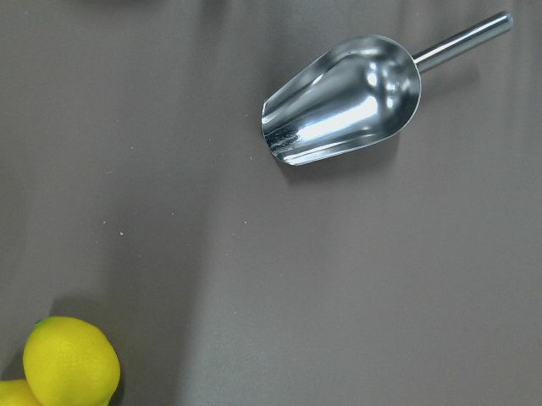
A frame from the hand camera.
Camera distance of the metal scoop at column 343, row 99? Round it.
36 centimeters

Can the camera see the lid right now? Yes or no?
no

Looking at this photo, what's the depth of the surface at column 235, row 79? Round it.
39 centimeters

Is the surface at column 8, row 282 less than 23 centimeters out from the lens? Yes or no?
no

